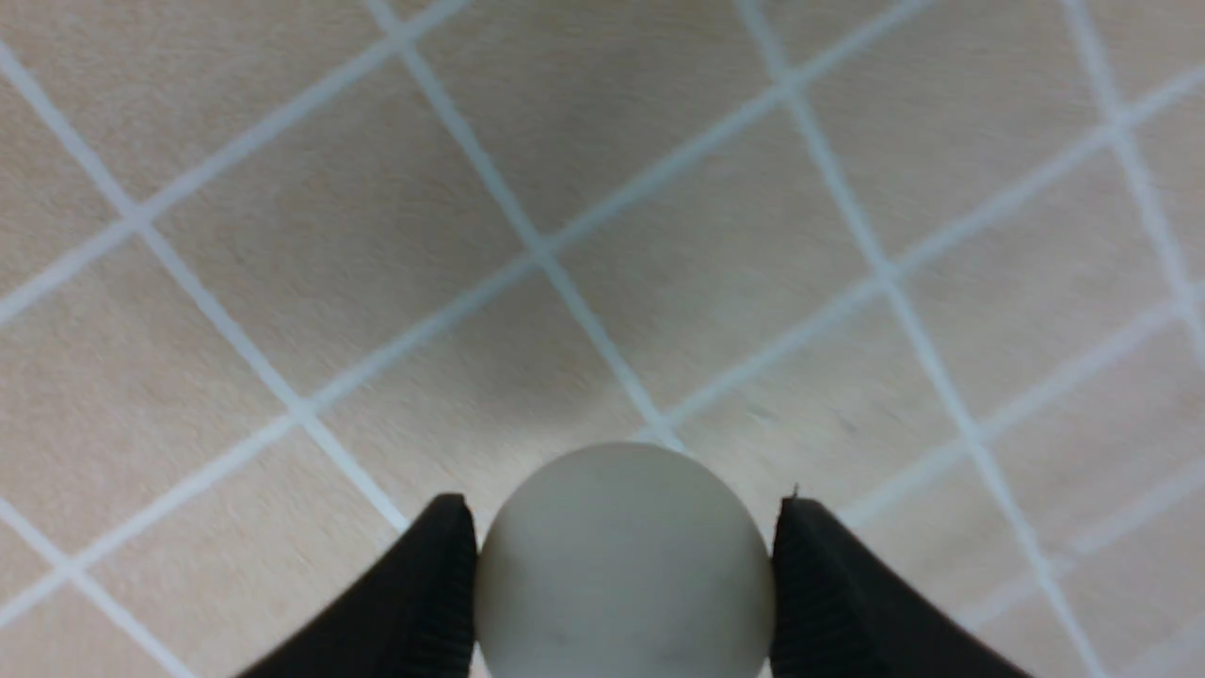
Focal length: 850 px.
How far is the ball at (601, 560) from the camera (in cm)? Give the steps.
True span ≈ 3.7 cm
Endpoints: (479, 560), (769, 560)
Span in the image = 769 - 479 = 290 px
Depth = focal length × true span / span in the image = 850 × 3.7 / 290 = 10.8 cm
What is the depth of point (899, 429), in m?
0.161
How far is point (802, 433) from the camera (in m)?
0.158
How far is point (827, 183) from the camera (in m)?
0.145
